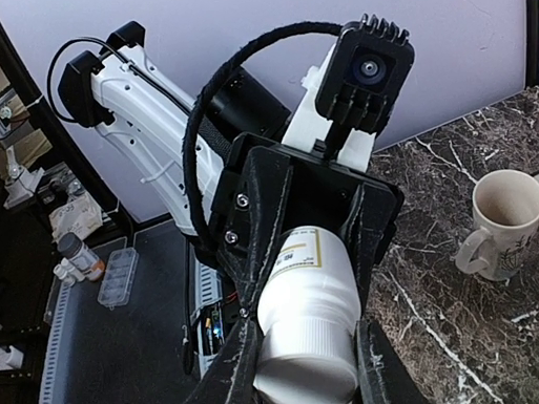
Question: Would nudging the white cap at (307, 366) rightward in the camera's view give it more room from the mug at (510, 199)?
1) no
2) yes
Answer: 1) no

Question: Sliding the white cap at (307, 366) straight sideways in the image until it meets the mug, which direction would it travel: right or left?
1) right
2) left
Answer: 1) right

